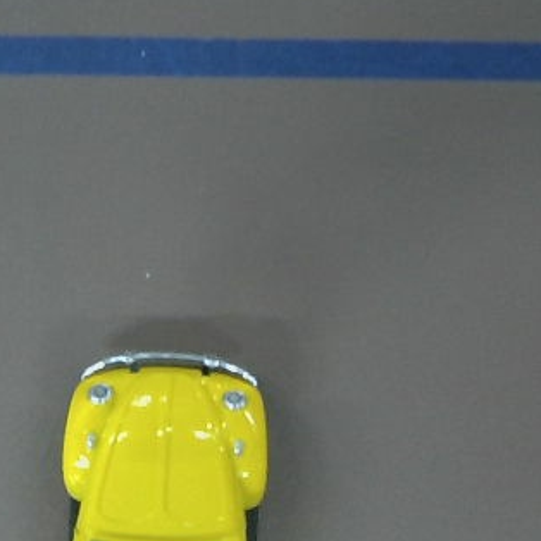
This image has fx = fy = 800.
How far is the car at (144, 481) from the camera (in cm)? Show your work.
Real size ≈ 4.7 cm
Edges: (64, 481), (266, 481)
Apparent size = 266 - 64 = 202 px
Distance = focal length × real size / apparent size = 800 × 4.7 / 202 = 18.6 cm
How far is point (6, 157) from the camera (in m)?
0.205
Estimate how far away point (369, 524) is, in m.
0.207
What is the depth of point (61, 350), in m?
0.206
